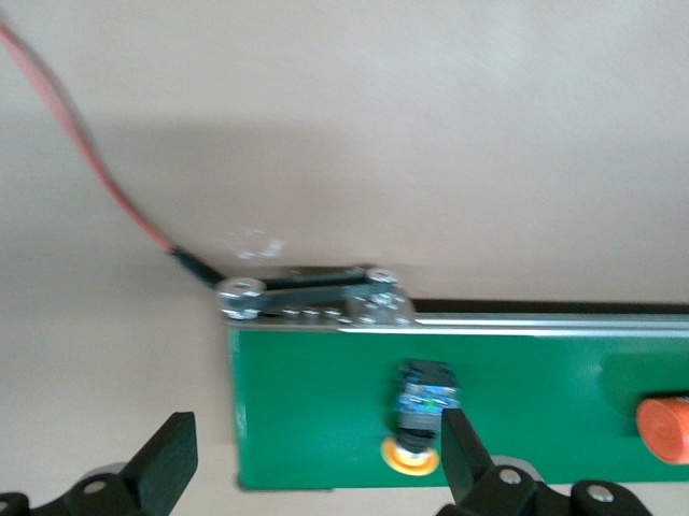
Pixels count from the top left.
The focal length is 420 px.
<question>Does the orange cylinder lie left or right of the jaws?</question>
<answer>right</answer>
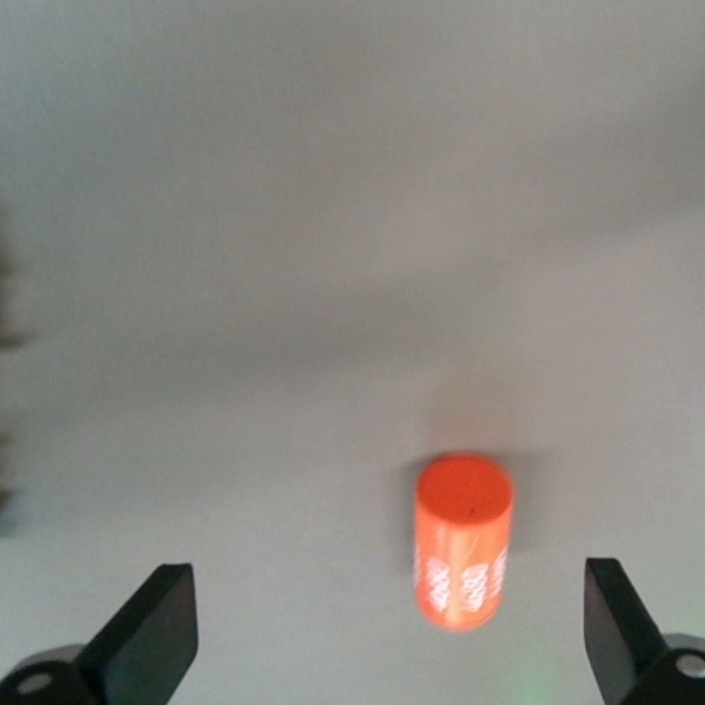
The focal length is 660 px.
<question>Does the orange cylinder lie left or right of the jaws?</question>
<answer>right</answer>
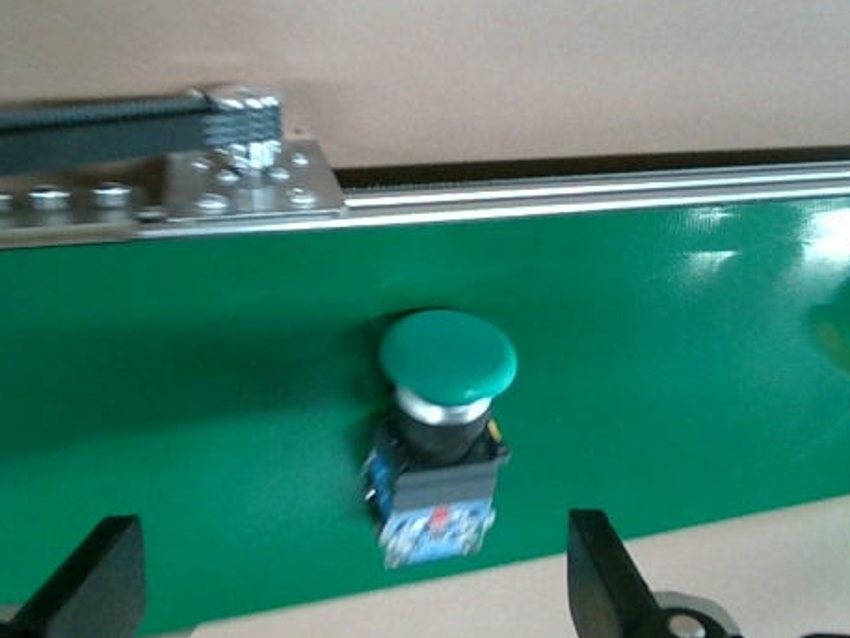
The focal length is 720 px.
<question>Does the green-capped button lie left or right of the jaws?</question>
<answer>right</answer>
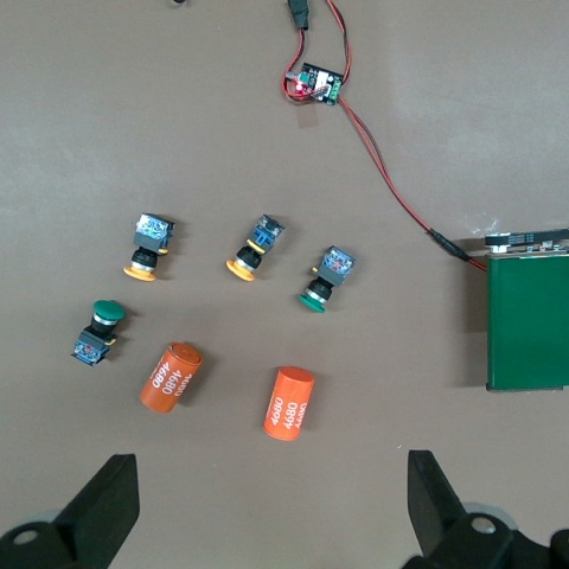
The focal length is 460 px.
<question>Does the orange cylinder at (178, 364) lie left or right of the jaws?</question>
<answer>left</answer>
